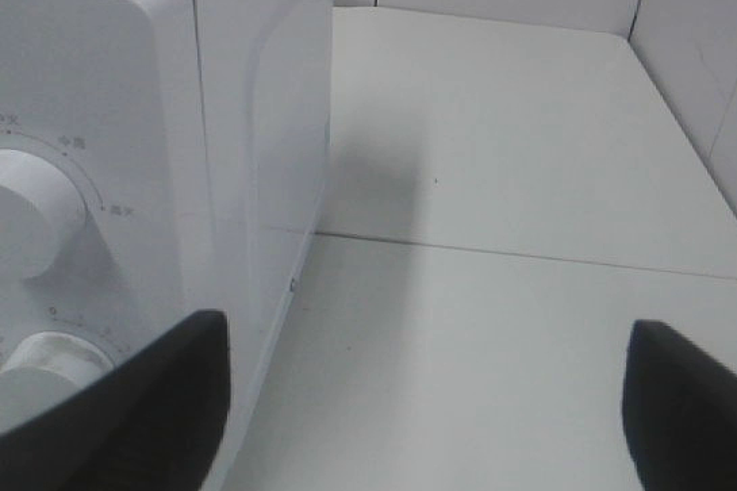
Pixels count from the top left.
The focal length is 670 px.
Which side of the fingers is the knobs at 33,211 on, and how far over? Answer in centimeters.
left: 11.3
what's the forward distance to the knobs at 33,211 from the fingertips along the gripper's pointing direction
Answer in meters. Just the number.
0.082
